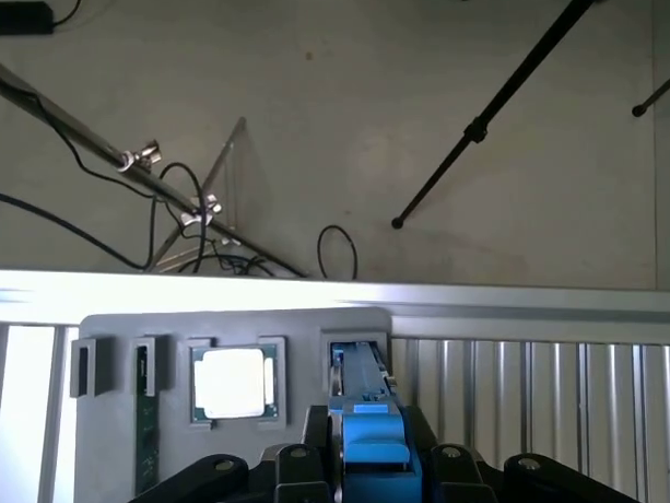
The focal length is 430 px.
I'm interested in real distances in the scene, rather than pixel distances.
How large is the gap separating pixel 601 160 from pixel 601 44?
35.9cm

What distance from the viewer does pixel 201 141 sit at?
3.853 ft

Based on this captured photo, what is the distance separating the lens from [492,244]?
1.177m

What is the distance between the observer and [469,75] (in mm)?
1240

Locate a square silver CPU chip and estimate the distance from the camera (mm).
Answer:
[233,382], 268 mm

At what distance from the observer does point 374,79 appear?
1223 millimetres

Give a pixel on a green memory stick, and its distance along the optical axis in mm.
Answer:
[148, 430], 272 mm

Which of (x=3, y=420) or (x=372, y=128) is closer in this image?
(x=3, y=420)

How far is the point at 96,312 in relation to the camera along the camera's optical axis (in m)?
0.289

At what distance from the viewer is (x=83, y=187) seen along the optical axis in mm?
1142

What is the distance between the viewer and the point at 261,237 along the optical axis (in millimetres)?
1145

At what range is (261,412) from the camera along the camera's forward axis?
0.268 m

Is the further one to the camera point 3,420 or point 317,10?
point 317,10

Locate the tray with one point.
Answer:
(117, 331)

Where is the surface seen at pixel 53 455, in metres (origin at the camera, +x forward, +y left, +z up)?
(0.277, 0.186, -0.134)

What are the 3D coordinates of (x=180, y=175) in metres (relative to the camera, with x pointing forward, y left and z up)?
(1.148, 0.412, 0.202)

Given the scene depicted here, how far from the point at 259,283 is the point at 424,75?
43.94 inches

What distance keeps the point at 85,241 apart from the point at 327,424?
47.51 inches

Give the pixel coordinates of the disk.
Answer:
[363,375]

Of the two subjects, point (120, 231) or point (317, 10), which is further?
point (317, 10)
